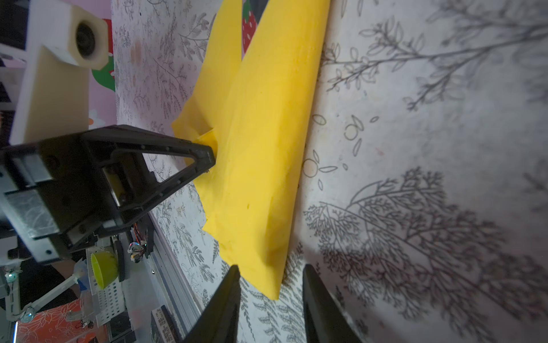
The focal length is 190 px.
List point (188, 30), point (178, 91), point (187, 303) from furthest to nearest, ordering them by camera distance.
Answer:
point (187, 303), point (178, 91), point (188, 30)

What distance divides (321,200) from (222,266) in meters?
0.123

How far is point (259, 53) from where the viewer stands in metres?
0.100

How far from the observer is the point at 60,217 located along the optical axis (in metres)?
0.110

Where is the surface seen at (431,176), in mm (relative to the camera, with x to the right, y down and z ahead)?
(53, 3, 64)

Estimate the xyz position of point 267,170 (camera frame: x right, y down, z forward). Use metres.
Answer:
(-0.002, 0.001, 0.101)

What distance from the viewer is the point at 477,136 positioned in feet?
0.182

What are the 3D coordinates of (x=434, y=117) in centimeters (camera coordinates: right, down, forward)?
(5.3, -1.5, 6.2)

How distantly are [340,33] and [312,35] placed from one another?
1.2 cm

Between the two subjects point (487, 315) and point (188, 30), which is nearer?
point (487, 315)

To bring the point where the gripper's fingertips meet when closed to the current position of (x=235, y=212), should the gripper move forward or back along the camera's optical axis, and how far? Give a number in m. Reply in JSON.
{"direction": "forward", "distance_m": 0.032}

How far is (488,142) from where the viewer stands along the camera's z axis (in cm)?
5.4

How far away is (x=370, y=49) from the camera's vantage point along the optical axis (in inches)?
2.87

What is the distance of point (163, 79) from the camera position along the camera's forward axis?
0.233 meters

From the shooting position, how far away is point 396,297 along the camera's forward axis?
0.244ft

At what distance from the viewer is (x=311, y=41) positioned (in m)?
0.082

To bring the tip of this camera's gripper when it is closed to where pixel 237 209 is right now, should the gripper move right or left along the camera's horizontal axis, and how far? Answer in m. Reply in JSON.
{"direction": "left", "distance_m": 0.021}

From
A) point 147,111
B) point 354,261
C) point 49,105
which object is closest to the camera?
point 354,261

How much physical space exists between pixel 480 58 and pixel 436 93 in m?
0.011

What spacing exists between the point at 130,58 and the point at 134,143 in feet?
1.028

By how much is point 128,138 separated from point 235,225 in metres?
0.090

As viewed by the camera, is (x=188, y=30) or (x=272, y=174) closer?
(x=272, y=174)

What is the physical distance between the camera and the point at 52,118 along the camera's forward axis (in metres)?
0.124

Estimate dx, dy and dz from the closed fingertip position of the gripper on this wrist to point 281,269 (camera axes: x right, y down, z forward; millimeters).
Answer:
(7, 4, 15)

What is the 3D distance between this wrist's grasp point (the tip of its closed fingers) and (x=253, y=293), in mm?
61

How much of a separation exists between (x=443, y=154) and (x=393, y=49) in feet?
0.124

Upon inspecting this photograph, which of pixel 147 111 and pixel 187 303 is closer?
pixel 187 303
